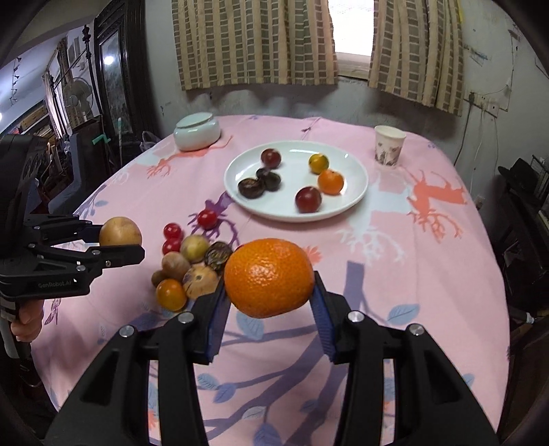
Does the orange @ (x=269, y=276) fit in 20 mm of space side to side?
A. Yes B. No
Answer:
B
